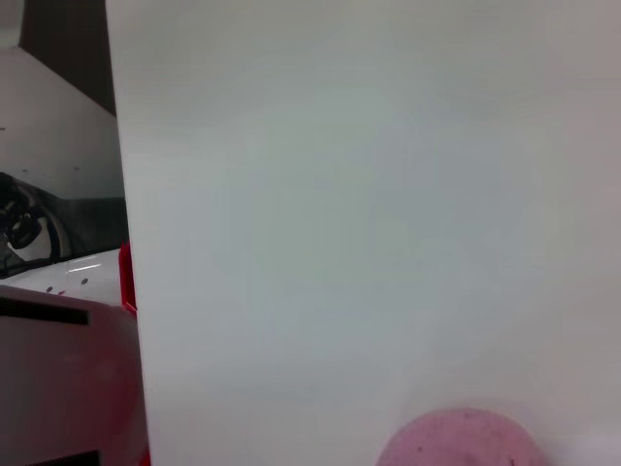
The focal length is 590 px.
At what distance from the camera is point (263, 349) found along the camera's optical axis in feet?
0.776

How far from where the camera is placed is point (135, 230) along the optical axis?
263 mm

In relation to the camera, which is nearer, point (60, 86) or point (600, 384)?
point (600, 384)

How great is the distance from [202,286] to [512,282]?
125mm

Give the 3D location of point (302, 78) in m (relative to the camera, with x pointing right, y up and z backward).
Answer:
(-0.006, 0.068, -0.258)

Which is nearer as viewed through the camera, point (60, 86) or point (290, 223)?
point (290, 223)

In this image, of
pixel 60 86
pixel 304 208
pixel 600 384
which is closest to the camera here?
pixel 600 384

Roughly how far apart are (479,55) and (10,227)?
100.7 cm

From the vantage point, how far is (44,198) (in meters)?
1.073

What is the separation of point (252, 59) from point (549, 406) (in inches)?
7.36

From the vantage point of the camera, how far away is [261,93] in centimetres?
26.1

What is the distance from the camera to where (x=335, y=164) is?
24.6 centimetres

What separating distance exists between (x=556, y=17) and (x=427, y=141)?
0.229 ft

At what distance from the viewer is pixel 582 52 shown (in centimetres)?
23.0

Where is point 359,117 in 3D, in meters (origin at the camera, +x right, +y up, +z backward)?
(0.018, 0.049, -0.247)

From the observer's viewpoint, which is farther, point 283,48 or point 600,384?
point 283,48

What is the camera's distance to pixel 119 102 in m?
0.280

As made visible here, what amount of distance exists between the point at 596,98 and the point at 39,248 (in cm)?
103.3

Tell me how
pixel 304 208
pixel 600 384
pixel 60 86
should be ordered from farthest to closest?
pixel 60 86
pixel 304 208
pixel 600 384

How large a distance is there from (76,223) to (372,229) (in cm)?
96.7

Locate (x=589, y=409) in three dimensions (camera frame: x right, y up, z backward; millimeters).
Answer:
(94, -60, -204)

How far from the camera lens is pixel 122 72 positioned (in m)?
0.283

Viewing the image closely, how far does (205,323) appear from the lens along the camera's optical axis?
0.245m
